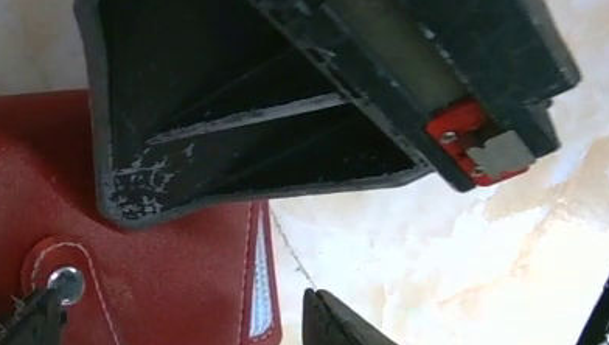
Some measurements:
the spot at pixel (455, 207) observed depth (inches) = 9
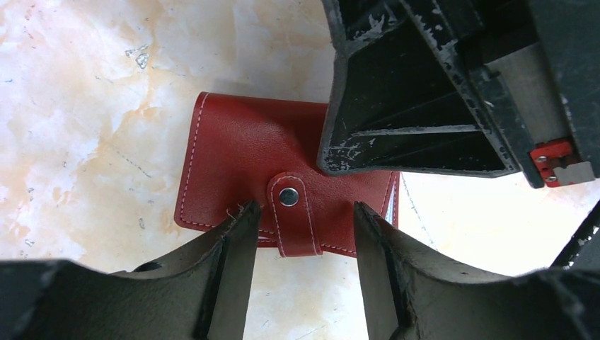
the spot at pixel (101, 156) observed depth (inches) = 6
